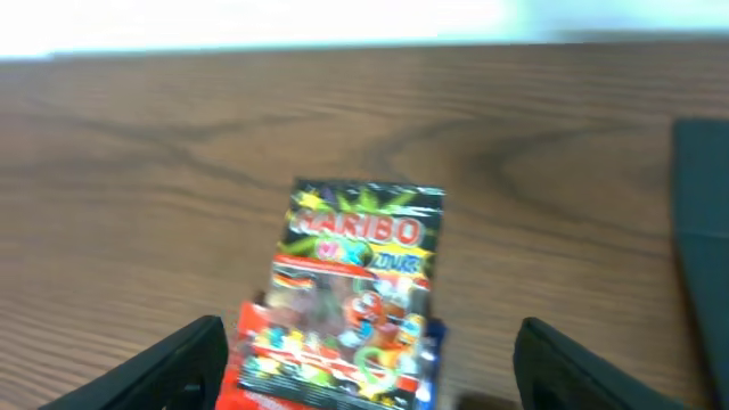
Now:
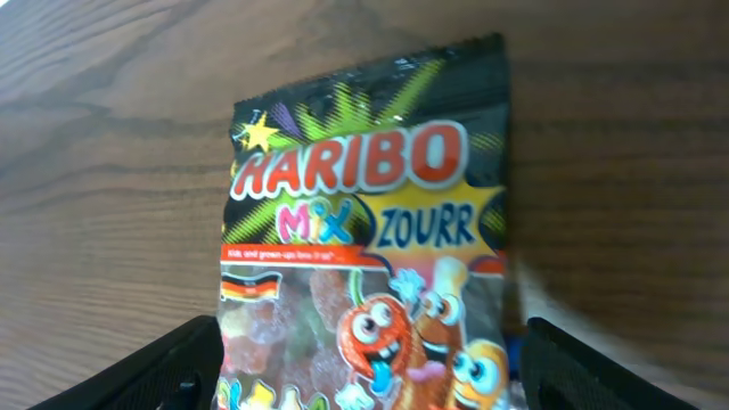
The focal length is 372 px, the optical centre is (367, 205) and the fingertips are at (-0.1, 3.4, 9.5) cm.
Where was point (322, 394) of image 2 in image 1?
[332, 335]
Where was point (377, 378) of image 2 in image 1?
[363, 329]
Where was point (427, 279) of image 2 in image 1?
[394, 286]
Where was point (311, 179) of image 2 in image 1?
[342, 230]
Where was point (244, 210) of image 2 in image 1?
[296, 237]
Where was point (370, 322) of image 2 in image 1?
[361, 303]
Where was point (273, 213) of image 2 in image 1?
[315, 243]
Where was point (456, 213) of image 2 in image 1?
[411, 259]
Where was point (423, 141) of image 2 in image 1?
[402, 225]
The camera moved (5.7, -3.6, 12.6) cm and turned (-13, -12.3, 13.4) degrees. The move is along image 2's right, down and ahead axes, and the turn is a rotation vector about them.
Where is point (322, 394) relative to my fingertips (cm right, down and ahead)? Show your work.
Match in image 1: (332, 335)
Lens distortion: small
Without the rotation = (332, 335) rotated by (13, 12.3, -13.4) degrees = (432, 242)
Parallax in y = 242 - 394 = -152 px
Pixels from centre = 242 - 205 = 37 px
Depth = (focal length * move down - pixels from centre * move ahead) / parallax = (372 * (-3.6) - 37 * 12.6) / (-152) = (-1339.2 - 466.2) / (-152) = -1805.4 / (-152) = 11.9 cm
Right of the camera = (x - centre x) * depth / focal length = (322 - 367) * 11.9 / 372 = -1.4 cm
Down from the camera = (y - centre y) * depth / focal length = (394 - 205) * 11.9 / 372 = 6.0 cm
From the fingertips = (right, down, depth) - fingertips = (-1.4, 6.0, 11.9) - (-0.1, 3.4, 9.5) = (-1.3, 2.6, 2.4) cm
Between the fingers? no
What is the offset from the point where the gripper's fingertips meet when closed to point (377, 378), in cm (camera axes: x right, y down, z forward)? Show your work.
Match in image 1: (363, 329)
Lens distortion: small
Without the rotation = (363, 329) rotated by (13, 12.3, -13.4) degrees = (461, 231)
Parallax in y = 231 - 378 = -147 px
Pixels from centre = 231 - 205 = 26 px
Depth = (focal length * move down - pixels from centre * move ahead) / parallax = (372 * (-3.6) - 26 * 12.6) / (-147) = (-1339.2 - 327.6) / (-147) = -1666.8 / (-147) = 11.3 cm
Right of the camera = (x - centre x) * depth / focal length = (377 - 367) * 11.3 / 372 = 0.3 cm
Down from the camera = (y - centre y) * depth / focal length = (378 - 205) * 11.3 / 372 = 5.3 cm
From the fingertips = (right, down, depth) - fingertips = (0.3, 5.3, 11.3) - (-0.1, 3.4, 9.5) = (0.4, 1.9, 1.8) cm
Between the fingers? no
